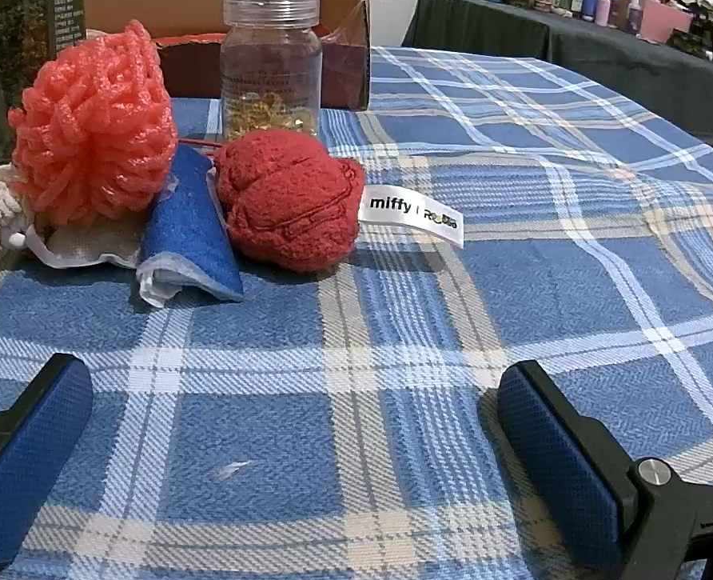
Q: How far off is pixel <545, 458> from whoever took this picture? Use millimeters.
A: approximately 90 millimeters
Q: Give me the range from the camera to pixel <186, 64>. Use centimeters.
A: approximately 24 centimeters
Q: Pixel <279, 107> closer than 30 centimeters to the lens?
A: yep
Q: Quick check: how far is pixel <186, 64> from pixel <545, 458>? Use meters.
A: approximately 0.26 meters
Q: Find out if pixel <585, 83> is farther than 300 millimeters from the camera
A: yep
